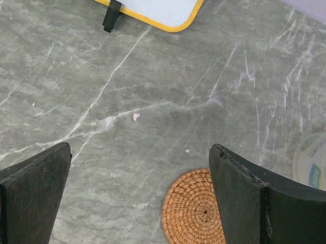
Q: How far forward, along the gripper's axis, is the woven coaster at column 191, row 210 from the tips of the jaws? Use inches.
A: 0.9 inches
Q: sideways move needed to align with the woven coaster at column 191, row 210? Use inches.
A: right by 2.2 inches
